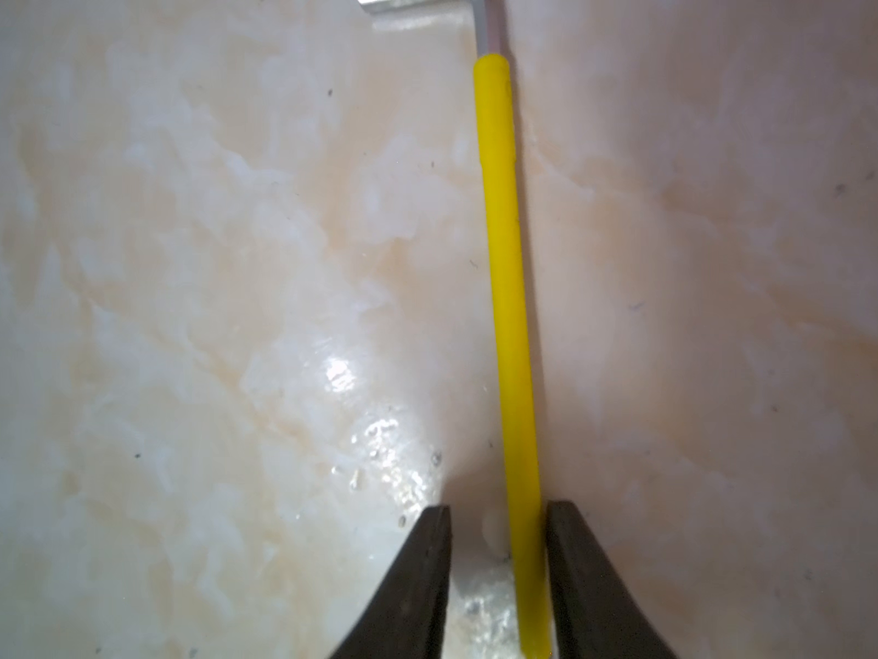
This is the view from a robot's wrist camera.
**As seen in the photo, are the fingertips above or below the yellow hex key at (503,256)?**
The fingertips appear below the yellow hex key at (503,256) in the photo.

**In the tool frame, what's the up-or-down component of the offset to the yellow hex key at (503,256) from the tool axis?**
Roughly 6.2 centimetres up.

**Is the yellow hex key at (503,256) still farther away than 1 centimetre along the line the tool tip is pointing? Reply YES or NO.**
YES

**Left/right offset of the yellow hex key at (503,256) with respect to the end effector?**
Best guess: 0.2 centimetres to the right.

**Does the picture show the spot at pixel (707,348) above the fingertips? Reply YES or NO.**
YES.

